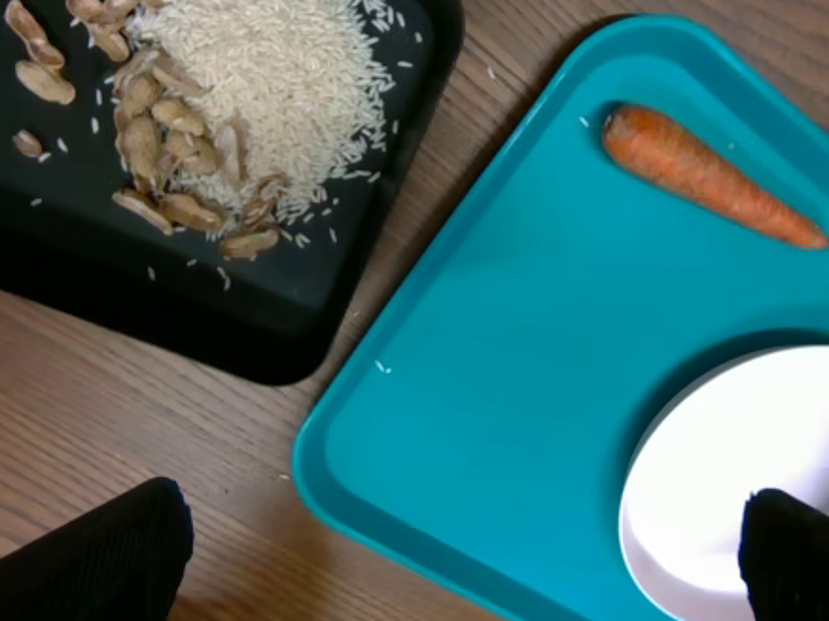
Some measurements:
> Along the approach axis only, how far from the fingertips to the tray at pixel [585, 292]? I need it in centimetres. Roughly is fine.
21 cm
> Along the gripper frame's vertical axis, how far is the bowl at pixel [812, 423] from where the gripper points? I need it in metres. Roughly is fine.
Down 0.14 m
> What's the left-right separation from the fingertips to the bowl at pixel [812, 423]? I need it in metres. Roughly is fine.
Right 0.19 m
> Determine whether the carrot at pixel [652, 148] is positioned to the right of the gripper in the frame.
Yes
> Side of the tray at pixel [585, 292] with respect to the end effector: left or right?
Right
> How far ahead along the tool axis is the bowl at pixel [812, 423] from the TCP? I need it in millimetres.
207 mm
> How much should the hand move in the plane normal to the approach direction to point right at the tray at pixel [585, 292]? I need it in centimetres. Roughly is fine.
Right 6 cm, down 6 cm
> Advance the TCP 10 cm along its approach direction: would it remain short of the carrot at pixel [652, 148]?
Yes
